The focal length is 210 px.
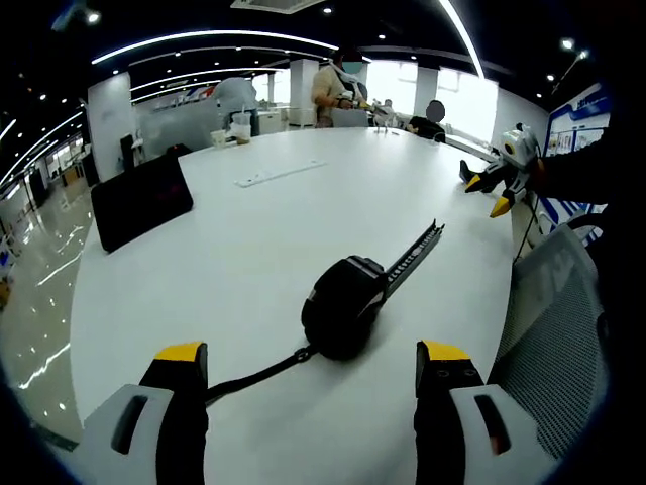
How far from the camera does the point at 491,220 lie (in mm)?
444

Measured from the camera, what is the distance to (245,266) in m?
0.28

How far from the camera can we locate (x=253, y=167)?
0.60 meters

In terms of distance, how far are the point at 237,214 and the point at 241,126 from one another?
2.165 ft

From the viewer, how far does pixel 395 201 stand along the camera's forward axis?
1.519 feet

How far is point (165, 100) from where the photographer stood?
371.1 centimetres

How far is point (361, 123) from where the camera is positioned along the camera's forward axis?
1.46 metres

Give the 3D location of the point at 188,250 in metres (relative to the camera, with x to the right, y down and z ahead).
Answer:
(-0.211, 0.007, 0.301)

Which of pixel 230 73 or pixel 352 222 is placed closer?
pixel 352 222

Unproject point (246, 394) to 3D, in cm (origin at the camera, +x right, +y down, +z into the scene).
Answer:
(-6.5, 13.6, 15.3)

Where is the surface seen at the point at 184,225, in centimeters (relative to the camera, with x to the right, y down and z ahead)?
(-25.8, -3.8, 35.3)

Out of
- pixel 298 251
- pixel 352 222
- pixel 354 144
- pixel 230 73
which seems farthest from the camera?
pixel 230 73

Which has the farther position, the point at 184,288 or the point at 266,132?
the point at 266,132

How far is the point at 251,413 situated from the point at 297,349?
8.2cm

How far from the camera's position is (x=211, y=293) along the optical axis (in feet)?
0.79

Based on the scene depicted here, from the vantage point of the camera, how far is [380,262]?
307mm

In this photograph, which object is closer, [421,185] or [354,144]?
[421,185]

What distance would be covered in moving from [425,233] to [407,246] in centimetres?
4.4

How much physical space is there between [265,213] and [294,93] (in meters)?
6.26

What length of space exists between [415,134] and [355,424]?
6.730ft

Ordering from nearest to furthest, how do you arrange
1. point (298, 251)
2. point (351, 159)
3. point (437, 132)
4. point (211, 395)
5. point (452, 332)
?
point (211, 395)
point (452, 332)
point (298, 251)
point (351, 159)
point (437, 132)

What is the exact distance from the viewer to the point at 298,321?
0.22 metres

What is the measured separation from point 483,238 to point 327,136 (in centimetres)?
91.7
